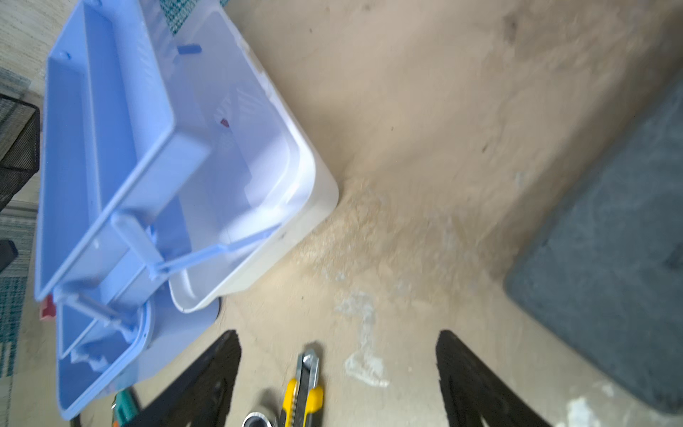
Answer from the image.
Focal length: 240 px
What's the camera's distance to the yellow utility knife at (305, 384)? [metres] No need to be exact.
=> 0.18 m
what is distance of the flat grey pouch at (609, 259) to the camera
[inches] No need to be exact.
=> 4 in
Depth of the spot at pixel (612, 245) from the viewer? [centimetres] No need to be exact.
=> 10 cm
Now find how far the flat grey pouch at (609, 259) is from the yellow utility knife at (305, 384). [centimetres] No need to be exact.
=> 19 cm
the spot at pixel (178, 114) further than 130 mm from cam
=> No
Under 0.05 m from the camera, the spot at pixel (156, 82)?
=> No
